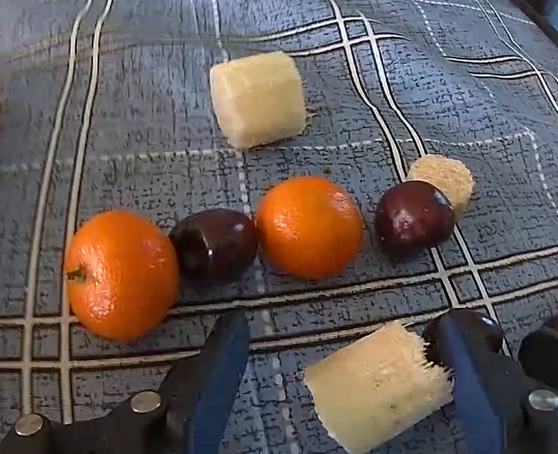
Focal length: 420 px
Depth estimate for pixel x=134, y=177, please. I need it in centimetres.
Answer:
16.2 cm
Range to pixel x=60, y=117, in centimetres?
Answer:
17.4 cm
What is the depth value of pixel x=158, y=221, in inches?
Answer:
6.0 in
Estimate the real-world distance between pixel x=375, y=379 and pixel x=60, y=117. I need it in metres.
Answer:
0.172 m
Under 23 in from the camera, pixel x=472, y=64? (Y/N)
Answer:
Y
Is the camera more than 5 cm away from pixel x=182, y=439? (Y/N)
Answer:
Y
